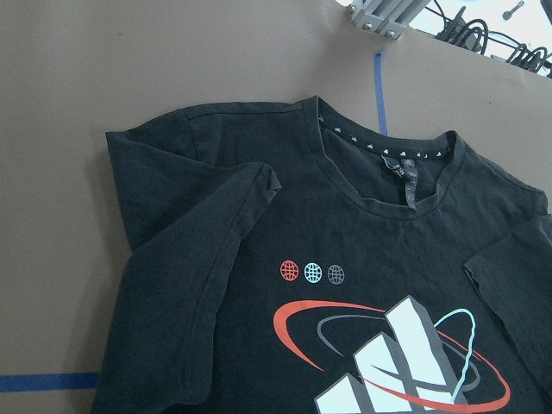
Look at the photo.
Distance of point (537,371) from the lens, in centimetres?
Approx. 41.8 centimetres
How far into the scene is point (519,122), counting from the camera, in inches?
Approx. 21.7 inches
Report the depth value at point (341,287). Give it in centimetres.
Approx. 36.4 centimetres
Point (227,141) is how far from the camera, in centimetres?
Approx. 36.2 centimetres
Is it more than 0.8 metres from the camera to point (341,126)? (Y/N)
N
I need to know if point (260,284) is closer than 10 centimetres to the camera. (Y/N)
N
